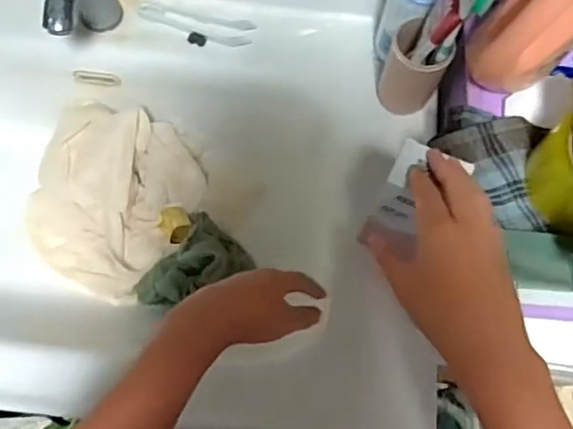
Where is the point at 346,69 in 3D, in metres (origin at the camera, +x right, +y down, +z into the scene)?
(0.068, -0.167, 0.656)

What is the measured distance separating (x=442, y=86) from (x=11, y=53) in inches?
20.36

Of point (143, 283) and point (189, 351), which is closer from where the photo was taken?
point (189, 351)

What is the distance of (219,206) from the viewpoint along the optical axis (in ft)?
2.52

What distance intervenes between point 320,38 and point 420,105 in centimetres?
13.7

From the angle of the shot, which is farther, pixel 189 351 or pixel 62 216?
pixel 62 216

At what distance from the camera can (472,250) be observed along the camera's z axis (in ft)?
1.19

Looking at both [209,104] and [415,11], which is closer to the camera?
[415,11]

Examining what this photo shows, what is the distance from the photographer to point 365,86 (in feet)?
2.16

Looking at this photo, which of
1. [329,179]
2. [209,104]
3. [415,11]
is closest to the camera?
[415,11]

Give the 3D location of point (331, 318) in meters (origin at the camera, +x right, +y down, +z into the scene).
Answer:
(0.045, 0.104, 0.594)

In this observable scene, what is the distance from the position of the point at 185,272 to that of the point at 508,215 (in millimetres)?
363

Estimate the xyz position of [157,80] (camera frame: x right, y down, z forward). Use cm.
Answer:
(-16.1, -16.7, 70.5)

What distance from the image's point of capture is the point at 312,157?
653 mm

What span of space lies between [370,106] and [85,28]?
1.124ft

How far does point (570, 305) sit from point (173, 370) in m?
0.32

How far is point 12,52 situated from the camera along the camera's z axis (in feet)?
2.28

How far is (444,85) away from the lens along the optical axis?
0.64 m

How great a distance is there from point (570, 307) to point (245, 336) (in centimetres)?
27.1

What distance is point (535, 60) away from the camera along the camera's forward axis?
18.31 inches

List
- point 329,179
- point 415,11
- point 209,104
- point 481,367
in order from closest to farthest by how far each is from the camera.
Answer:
point 481,367, point 415,11, point 329,179, point 209,104

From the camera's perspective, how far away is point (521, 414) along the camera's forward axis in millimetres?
321

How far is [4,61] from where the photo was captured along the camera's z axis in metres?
0.69
